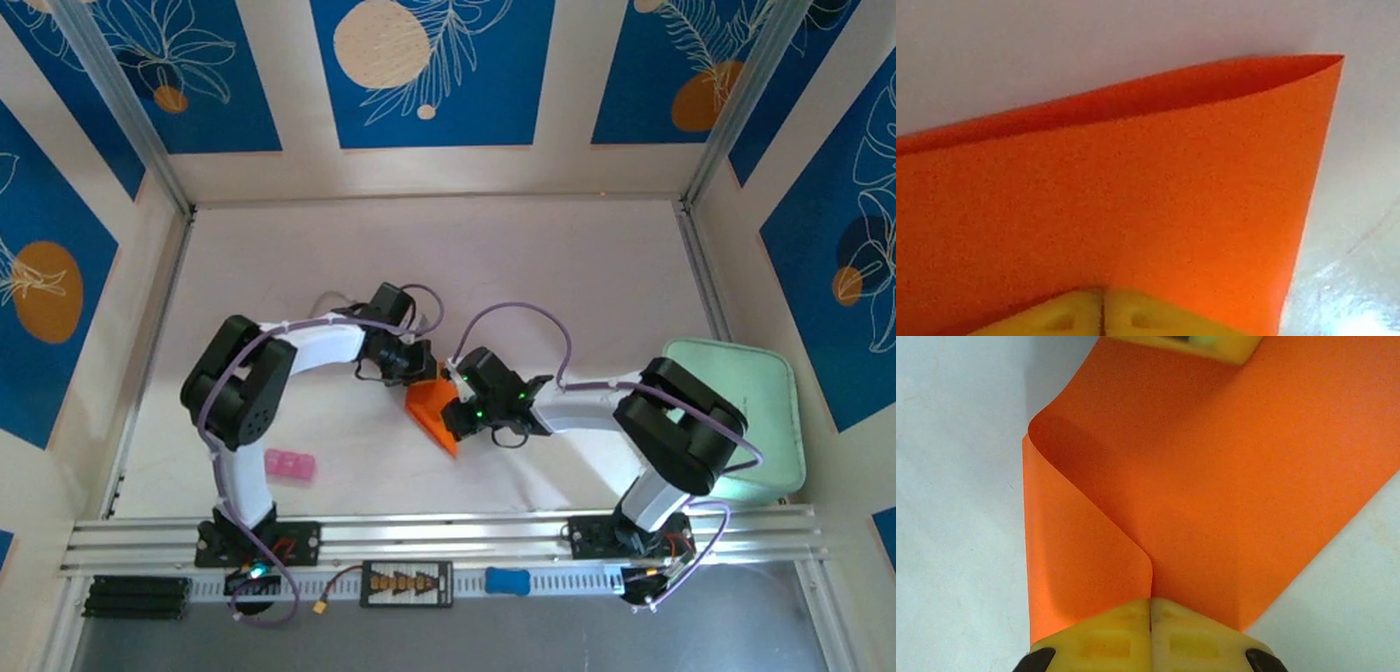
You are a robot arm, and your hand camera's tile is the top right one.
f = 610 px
1. Robot: what's my move to the sheet at pixel <1015, 203> in my own frame, on all axes?
Left by 12 mm; up by 24 mm; back by 3 mm.
